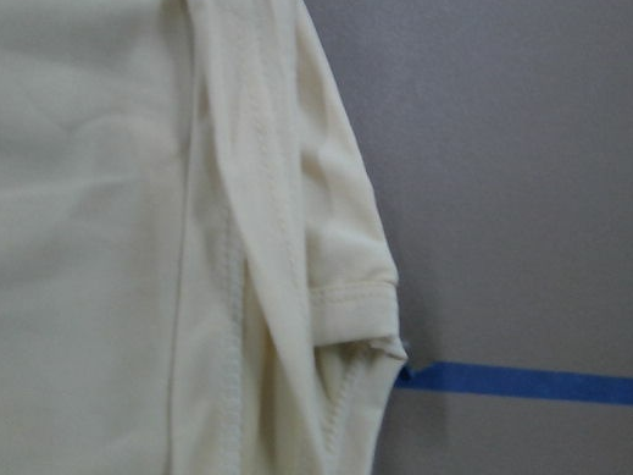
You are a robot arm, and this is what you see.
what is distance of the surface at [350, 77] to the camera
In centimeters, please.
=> The camera is 20.2 centimeters from the surface at [350, 77].
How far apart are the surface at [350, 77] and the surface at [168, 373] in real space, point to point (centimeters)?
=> Around 11.7 centimeters.
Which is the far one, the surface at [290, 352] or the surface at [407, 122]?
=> The surface at [407, 122].
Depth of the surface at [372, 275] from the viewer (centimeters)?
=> Maybe 18.1 centimeters.
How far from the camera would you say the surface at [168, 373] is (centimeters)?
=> The camera is 17.1 centimeters from the surface at [168, 373].
